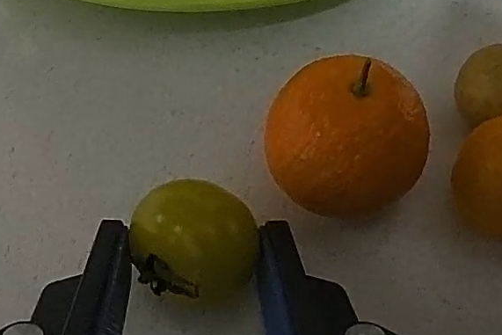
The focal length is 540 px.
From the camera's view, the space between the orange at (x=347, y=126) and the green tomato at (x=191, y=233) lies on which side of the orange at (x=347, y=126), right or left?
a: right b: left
b

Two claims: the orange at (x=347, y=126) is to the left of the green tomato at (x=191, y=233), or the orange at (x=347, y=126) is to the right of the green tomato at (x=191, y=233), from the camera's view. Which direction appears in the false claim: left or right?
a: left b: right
a

